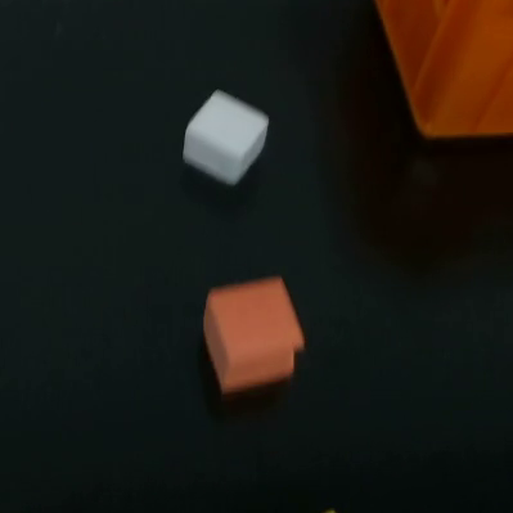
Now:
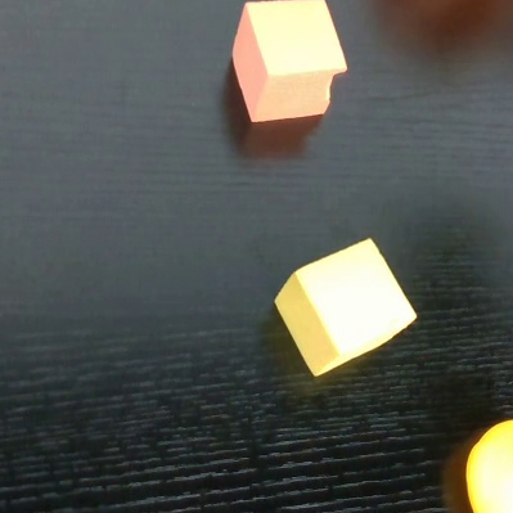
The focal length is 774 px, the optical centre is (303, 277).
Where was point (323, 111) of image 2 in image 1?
[289, 374]
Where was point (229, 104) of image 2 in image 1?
[201, 376]
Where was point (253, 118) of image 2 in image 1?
[224, 389]
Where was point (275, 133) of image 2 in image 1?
[245, 395]
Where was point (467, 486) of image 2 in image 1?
out of view
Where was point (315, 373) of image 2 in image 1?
out of view
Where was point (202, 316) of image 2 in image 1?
out of view
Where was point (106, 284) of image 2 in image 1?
out of view
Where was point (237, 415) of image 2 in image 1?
out of view
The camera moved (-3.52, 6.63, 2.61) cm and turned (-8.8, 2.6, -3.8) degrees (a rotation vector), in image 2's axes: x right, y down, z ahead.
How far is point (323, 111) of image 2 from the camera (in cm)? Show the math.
Match in image 1: (289, 374)
Lens distortion: small
Corrected for the turn = (289, 374) rotated by (8.8, -2.6, 3.8) degrees = (252, 252)
Shift in y = 252 - 111 = 141 px
Pixels from centre = 252 - 277 = -25 px
Depth = (focal length * move down - pixels from centre * move ahead) / shift = (774 * 6.63 - (-25) * 2.61) / 141 = (5131.62 - (-65.25)) / 141 = 5196.87 / 141 = 36.9 cm
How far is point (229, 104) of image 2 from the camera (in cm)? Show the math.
Match in image 1: (201, 376)
Lens distortion: small
Corrected for the turn = (201, 376) rotated by (8.8, -2.6, 3.8) degrees = (163, 249)
Shift in y = 249 - 104 = 145 px
Pixels from centre = 249 - 277 = -28 px
Depth = (focal length * move down - pixels from centre * move ahead) / shift = (774 * 6.63 - (-28) * 2.61) / 145 = (5131.62 - (-73.08)) / 145 = 5204.7 / 145 = 35.9 cm
